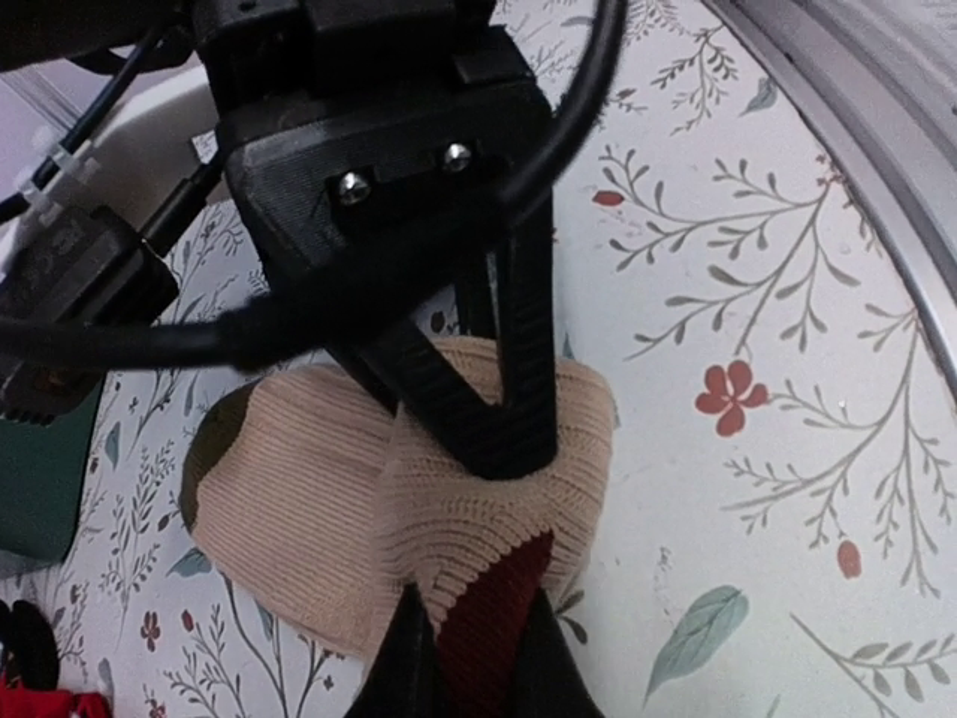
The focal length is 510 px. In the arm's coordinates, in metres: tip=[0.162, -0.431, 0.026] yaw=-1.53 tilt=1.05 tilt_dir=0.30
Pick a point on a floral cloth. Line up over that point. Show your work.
Floral cloth: pixel (766, 579)
Going straight down, the gripper lands at: (476, 609)
Gap right in the picture ≈ 0.059 m
Gap up in the picture ≈ 0.001 m
Picture right, in the arm's axes = (cos(yaw), sin(yaw)) = (cos(-1.53), sin(-1.53)) = (0.041, -0.999)
Picture up, in the arm's axes = (-sin(yaw), cos(yaw)) = (0.999, 0.041)
Move = gap right * picture right + gap up * picture up = 0.059 * (0.041, -0.999) + 0.001 * (0.999, 0.041) = (0.003, -0.059) m
New position = tip + move = (0.162, -0.431) + (0.003, -0.059) = (0.165, -0.490) m
Length of the move = sqrt(0.003^2 + (-0.059)^2) = 0.059 m
Already lined up (within 0.02 m)? 0.059 >= 0.02, so no
